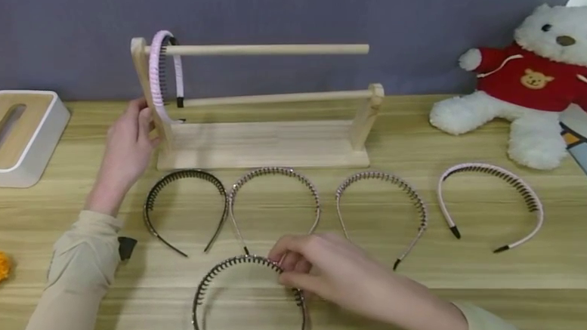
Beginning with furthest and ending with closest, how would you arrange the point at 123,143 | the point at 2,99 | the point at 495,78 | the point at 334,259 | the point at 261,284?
the point at 495,78 > the point at 2,99 > the point at 261,284 > the point at 123,143 > the point at 334,259

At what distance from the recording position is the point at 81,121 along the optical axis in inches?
22.80

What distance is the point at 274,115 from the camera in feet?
2.035

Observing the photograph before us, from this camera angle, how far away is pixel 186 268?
0.468 m

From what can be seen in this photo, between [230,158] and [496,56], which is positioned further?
[496,56]

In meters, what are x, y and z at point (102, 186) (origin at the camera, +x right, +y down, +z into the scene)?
(-0.217, 0.030, 0.379)

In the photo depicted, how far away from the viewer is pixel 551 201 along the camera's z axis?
598 millimetres

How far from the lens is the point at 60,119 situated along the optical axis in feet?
1.801

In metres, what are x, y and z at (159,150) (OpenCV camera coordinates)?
(-0.216, -0.023, 0.550)

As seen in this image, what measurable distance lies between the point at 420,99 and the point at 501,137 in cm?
14.1

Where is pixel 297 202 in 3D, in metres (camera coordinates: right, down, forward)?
(0.004, 0.059, 0.534)

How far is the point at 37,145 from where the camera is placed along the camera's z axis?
495 mm

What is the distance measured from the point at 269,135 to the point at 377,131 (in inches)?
7.33

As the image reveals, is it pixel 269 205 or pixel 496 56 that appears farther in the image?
pixel 496 56

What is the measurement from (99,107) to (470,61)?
2.151 feet

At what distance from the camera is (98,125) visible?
58.2cm

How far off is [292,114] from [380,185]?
0.630ft

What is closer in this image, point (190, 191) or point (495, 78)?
point (190, 191)

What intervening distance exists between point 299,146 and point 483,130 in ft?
1.030

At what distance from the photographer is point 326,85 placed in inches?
25.17

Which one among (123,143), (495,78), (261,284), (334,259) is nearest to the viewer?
(334,259)

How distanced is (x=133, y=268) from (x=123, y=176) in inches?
6.24

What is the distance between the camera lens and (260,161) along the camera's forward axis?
566 millimetres
